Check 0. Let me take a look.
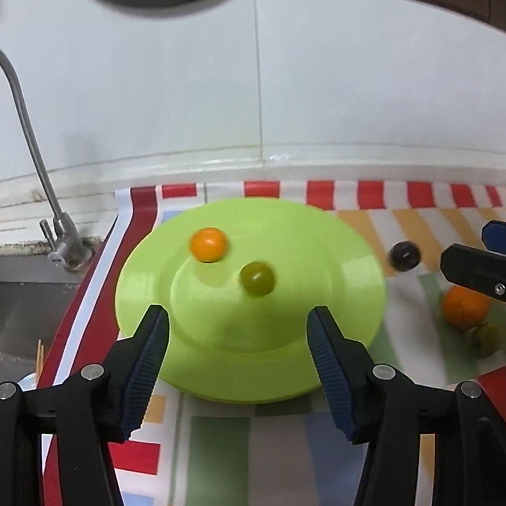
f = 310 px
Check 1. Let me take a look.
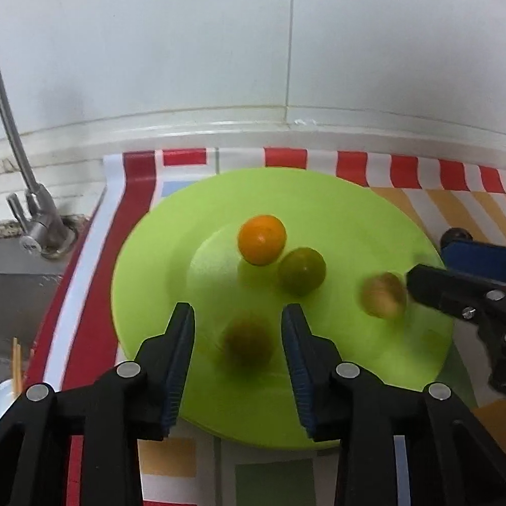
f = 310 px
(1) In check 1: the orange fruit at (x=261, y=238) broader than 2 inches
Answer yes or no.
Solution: no
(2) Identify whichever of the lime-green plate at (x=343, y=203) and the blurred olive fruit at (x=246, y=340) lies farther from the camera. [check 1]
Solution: The lime-green plate is further.
